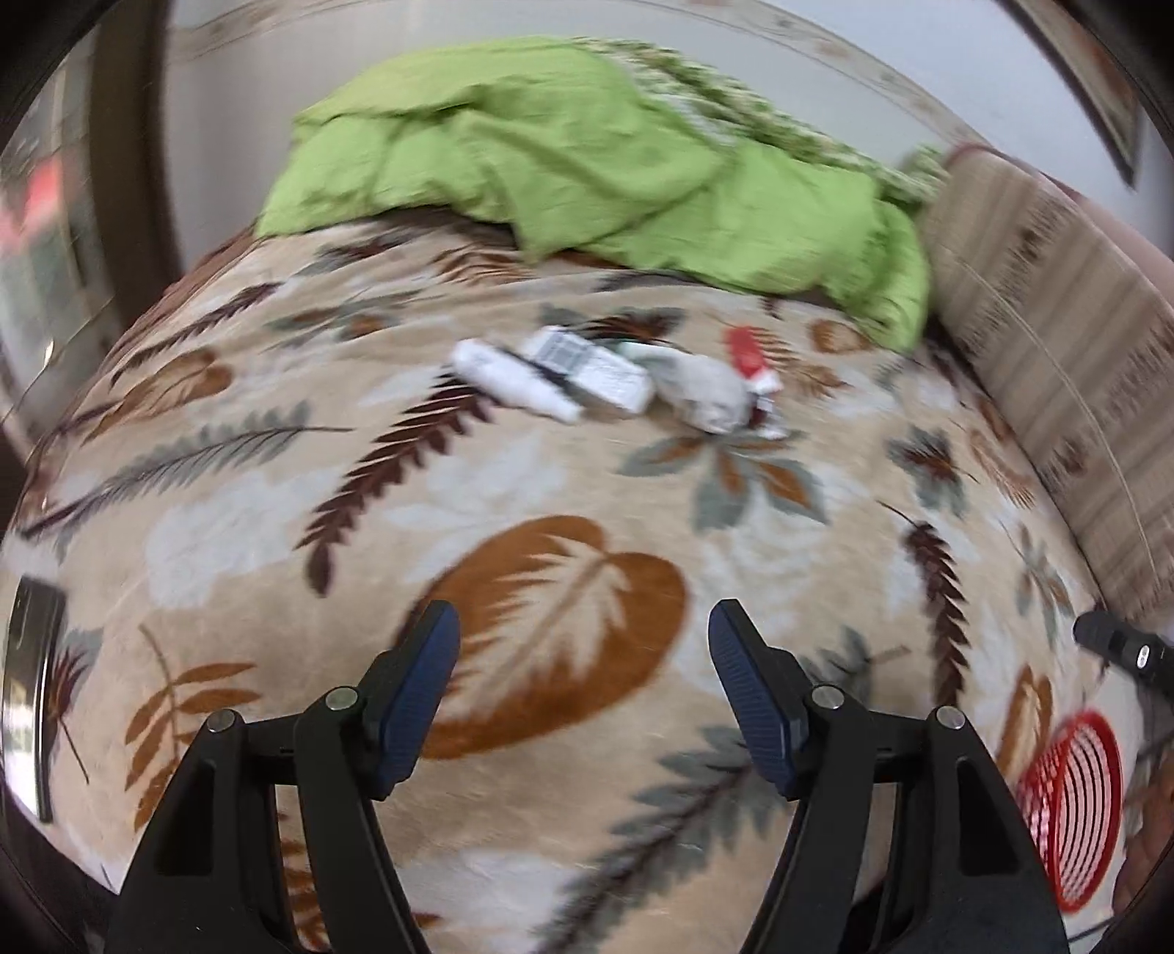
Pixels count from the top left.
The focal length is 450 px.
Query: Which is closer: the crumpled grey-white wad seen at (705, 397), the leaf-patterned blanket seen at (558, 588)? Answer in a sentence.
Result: Depth-wise, of the crumpled grey-white wad seen at (705, 397) and the leaf-patterned blanket seen at (558, 588), the nearer is the leaf-patterned blanket.
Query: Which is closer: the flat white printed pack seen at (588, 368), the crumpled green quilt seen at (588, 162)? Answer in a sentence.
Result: Depth-wise, of the flat white printed pack seen at (588, 368) and the crumpled green quilt seen at (588, 162), the nearer is the flat white printed pack.
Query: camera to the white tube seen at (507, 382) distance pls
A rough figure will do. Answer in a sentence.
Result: The white tube seen at (507, 382) lies at roughly 30 centimeters from the camera.
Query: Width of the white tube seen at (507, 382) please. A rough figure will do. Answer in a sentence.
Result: The breadth of the white tube seen at (507, 382) is about 3 centimeters.
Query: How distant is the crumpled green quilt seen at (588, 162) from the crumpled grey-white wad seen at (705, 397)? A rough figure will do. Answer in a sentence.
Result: The vector from the crumpled grey-white wad seen at (705, 397) to the crumpled green quilt seen at (588, 162) has a length of 37 centimeters.
